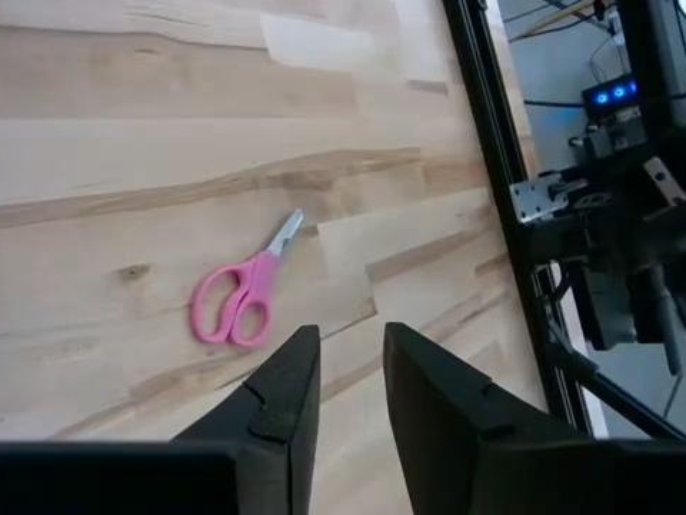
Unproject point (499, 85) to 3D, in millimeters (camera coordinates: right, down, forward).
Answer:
(211, -234, 645)

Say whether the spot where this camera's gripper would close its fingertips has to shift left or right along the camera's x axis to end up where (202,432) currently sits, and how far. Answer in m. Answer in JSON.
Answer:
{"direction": "left", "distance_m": 0.020}

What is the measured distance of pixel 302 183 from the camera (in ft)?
1.21

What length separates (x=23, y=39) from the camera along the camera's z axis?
237mm

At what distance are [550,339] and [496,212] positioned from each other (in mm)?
174

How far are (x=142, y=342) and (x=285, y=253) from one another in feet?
0.41

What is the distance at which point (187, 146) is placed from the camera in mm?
299

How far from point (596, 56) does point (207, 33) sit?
18.001ft

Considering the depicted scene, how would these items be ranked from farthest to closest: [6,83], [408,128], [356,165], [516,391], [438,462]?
[516,391] > [408,128] > [356,165] > [6,83] > [438,462]

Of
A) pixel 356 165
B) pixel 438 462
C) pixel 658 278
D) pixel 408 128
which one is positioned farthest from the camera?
pixel 658 278

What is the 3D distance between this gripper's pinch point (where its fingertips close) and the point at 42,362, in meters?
0.19

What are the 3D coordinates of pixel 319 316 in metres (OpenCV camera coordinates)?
(-0.019, 0.046, 0.356)

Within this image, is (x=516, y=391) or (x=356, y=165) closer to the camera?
(x=356, y=165)

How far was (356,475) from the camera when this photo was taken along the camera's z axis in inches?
13.96

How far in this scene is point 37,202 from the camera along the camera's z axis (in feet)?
0.75

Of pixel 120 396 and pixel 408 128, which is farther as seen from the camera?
pixel 408 128

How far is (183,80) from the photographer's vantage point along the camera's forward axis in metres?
0.31

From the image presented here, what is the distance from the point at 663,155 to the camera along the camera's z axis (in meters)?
0.36

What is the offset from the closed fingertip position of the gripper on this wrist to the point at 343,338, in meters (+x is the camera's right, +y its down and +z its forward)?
(-0.002, 0.044, 0.261)

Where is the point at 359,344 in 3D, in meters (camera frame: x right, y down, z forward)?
(0.013, 0.071, 0.382)

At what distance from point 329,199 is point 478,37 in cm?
40.3

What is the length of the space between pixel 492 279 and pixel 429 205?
0.14 metres

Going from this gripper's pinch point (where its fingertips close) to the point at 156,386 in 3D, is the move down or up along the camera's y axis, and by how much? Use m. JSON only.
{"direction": "down", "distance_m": 0.053}

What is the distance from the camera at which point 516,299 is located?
0.60 meters

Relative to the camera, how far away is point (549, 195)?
2.208 feet

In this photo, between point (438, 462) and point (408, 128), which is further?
point (408, 128)
